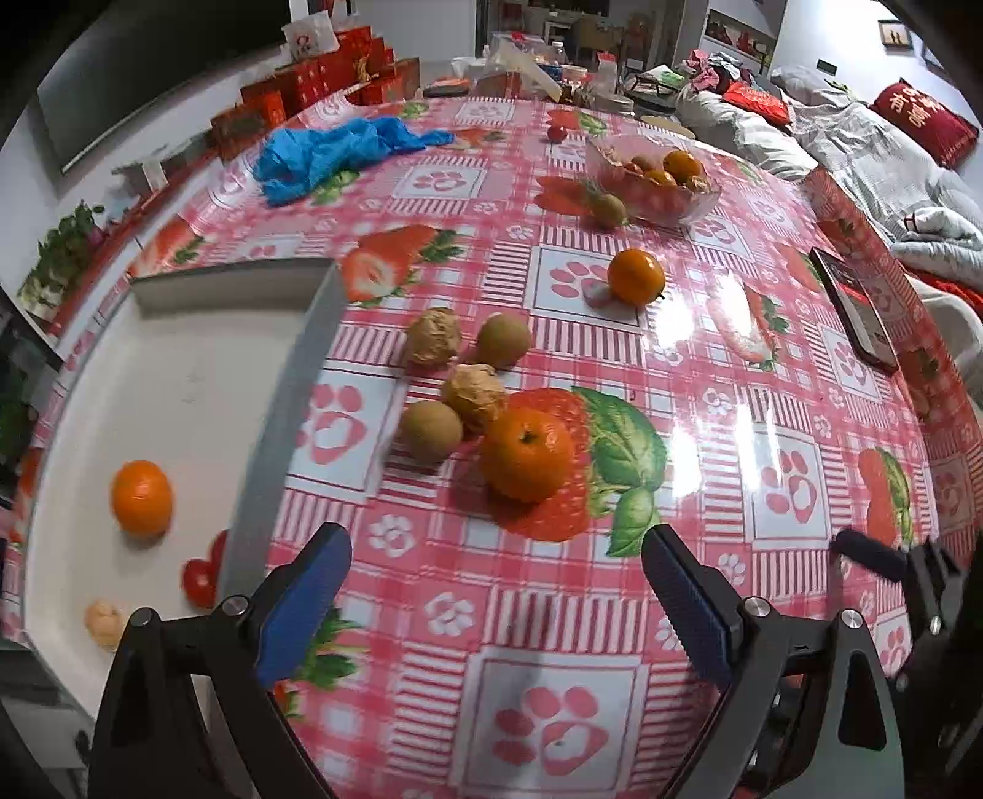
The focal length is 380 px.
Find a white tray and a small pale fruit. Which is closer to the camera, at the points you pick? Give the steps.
White tray: at (189, 364), depth ≈ 18.2 cm
Small pale fruit: at (431, 431), depth ≈ 15.1 cm
Compare the depths: 15.1 < 18.2
Answer: small pale fruit
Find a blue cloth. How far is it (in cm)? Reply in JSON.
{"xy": [295, 162], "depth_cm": 28.4}
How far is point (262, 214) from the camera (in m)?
0.269
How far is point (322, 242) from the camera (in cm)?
24.3
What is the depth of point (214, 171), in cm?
24.5
